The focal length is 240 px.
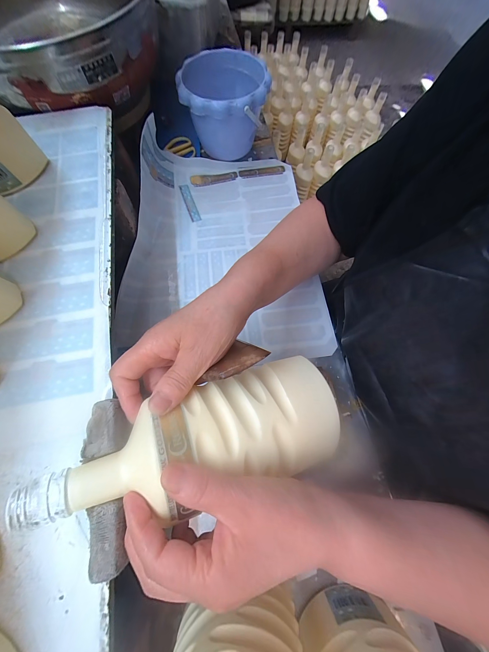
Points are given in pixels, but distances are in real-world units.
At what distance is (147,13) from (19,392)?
1.782ft

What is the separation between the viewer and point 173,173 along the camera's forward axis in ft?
1.465

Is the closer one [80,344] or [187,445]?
[187,445]

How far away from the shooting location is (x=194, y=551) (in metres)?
0.151

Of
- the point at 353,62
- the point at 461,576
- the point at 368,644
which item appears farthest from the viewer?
the point at 353,62

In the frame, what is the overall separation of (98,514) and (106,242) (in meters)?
0.256

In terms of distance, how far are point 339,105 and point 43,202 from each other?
4.457 feet

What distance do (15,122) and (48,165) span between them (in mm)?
46

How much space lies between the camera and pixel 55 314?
245 mm

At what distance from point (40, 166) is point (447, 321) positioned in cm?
46.8

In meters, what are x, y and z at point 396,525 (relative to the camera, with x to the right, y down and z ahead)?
(0.116, 0.153, 0.184)

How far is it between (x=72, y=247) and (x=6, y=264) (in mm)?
72

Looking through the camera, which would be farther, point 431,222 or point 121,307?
point 121,307

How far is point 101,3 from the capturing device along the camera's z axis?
0.405 metres

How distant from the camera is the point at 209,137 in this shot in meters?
0.441

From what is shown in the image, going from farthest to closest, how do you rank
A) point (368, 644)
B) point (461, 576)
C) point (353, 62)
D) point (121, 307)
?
point (353, 62) → point (121, 307) → point (368, 644) → point (461, 576)

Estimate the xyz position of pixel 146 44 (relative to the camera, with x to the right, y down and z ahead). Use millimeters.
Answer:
(-142, -406, 346)

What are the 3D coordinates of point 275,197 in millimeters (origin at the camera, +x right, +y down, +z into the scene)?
(58, -244, 457)

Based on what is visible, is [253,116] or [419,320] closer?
[419,320]

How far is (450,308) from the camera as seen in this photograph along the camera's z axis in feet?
0.617

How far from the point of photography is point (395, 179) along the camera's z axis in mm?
221

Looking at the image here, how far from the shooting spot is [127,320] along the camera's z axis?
36.8 centimetres

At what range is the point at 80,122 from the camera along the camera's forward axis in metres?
0.322
